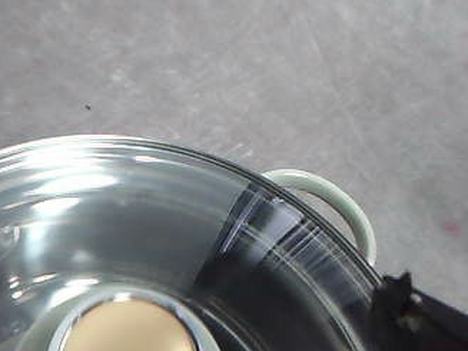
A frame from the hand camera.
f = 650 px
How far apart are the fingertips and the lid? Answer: 65 mm.
